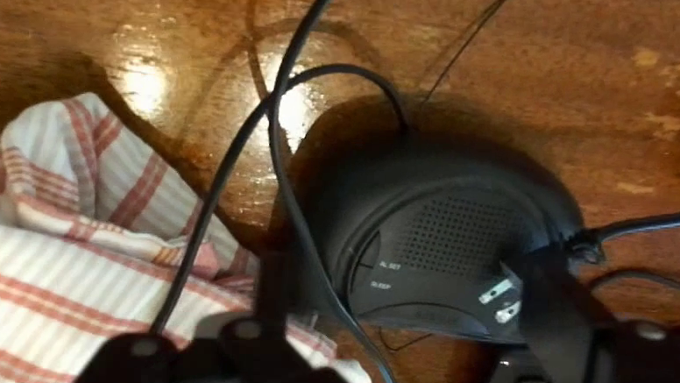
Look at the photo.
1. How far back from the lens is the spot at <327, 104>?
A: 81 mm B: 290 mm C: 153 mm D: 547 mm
B
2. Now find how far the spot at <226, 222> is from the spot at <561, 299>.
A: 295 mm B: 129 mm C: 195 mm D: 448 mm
C
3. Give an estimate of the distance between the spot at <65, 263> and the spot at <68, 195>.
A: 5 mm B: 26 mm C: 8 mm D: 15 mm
B
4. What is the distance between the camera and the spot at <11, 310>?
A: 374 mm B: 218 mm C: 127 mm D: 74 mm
B
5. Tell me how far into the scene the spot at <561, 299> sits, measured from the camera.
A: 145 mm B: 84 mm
A
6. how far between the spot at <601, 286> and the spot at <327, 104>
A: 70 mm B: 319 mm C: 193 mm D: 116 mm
C
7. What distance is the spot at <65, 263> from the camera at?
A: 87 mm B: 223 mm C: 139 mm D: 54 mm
B
